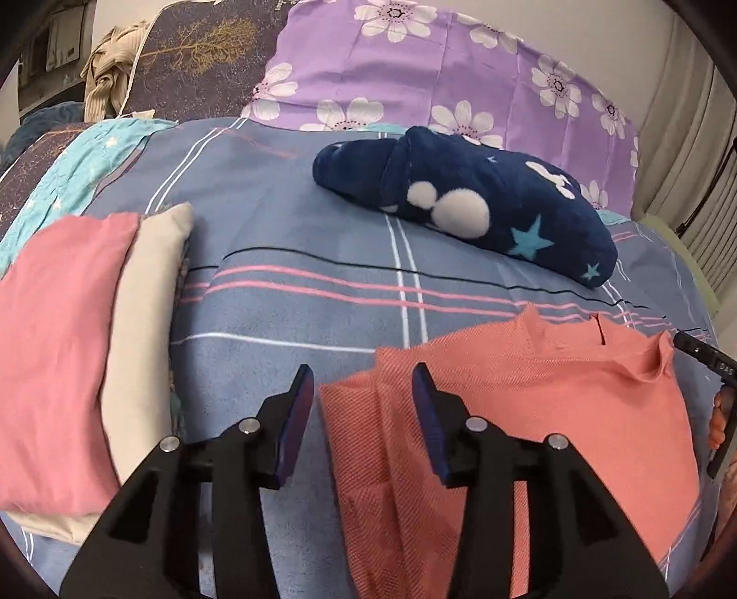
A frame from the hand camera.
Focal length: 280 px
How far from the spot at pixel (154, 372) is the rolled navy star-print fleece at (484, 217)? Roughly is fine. 0.29 metres
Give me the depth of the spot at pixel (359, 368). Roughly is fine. 0.16 metres
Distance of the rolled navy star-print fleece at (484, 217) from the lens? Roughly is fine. 0.25 metres
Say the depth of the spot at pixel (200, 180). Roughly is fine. 0.29 metres
